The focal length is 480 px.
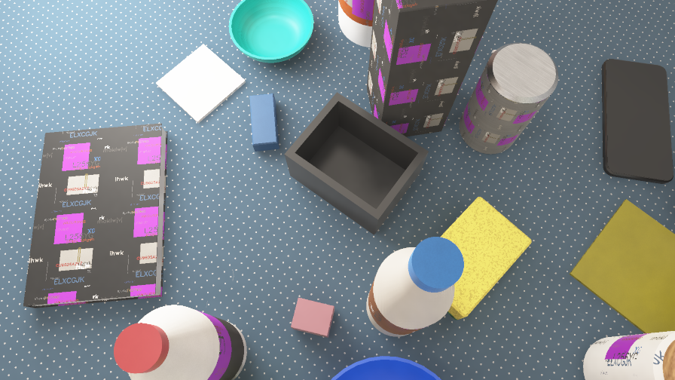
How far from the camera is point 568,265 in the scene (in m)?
0.507

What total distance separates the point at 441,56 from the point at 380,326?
0.821 feet

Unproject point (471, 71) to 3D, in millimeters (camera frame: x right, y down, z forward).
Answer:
(163, -145, 588)

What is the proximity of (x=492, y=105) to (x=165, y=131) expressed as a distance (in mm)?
363

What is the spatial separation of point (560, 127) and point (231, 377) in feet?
1.471

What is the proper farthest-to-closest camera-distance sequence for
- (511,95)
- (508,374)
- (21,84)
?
(21,84) → (508,374) → (511,95)

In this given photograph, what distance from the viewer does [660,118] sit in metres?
0.555

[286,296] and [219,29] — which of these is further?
[219,29]

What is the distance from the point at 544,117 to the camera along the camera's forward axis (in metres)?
0.566

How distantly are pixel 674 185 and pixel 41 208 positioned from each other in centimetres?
69.0

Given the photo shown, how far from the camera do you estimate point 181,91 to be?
1.893ft

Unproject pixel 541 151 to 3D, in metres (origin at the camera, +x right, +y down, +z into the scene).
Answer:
(0.233, -0.044, 0.552)

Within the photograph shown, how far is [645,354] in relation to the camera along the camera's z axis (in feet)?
1.240

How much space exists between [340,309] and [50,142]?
369 millimetres

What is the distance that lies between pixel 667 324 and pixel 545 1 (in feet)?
1.337

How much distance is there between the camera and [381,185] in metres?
0.536

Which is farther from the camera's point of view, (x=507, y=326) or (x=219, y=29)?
(x=219, y=29)

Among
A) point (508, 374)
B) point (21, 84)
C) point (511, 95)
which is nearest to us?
point (511, 95)

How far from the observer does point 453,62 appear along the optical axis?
0.427m

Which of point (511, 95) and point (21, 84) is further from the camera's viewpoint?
point (21, 84)

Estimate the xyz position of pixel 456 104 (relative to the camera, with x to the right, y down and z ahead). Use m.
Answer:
(0.142, -0.101, 0.573)

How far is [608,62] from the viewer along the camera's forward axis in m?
0.581

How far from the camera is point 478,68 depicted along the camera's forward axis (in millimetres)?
589
